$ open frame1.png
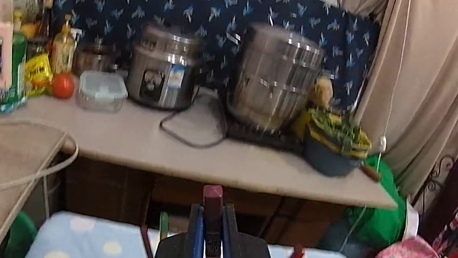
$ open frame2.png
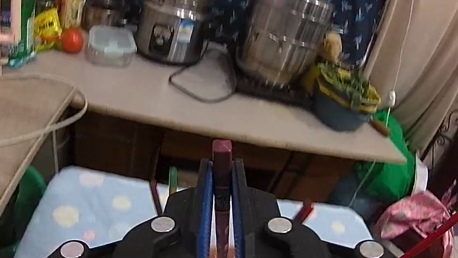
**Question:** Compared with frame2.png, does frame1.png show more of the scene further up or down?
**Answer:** Up

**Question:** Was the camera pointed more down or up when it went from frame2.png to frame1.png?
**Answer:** Up

